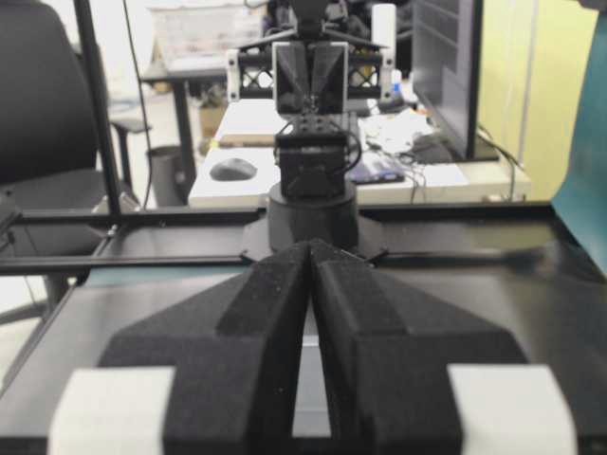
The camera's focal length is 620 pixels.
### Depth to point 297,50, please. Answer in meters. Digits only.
0.60

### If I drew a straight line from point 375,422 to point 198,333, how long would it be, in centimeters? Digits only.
3

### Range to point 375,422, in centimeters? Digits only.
8

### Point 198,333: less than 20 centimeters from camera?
yep

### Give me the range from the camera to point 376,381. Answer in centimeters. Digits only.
8

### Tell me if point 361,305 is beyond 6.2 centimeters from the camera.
yep

